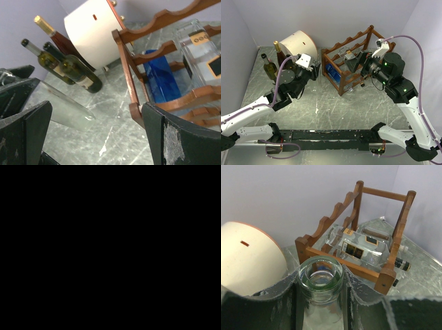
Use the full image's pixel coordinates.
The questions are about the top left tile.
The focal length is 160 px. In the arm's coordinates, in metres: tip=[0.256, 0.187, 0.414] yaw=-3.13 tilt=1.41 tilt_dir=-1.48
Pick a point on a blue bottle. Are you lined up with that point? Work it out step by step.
Blue bottle: pixel (161, 77)
Spot straight below the gripper: (160, 152)
Offset right in the image ≈ 0.050 m
Offset up in the image ≈ 0.199 m
Image right, in the arm's axes = (cos(yaw), sin(yaw)) = (cos(-3.13), sin(-3.13)) = (-1.000, -0.012)
Image up, in the arm's axes = (-sin(yaw), cos(yaw)) = (0.012, -1.000)
Move = offset right × image right + offset up × image up = 0.050 × (-1.000, -0.012) + 0.199 × (0.012, -1.000) = (-0.048, -0.200) m
Goal = tip + move = (0.256, 0.187) + (-0.048, -0.200) = (0.208, -0.013) m
Distance to move = √((-0.048)² + (-0.200)²) = 0.206 m
Lined up (within 0.02 m)? 0.206 ≥ 0.02, so no
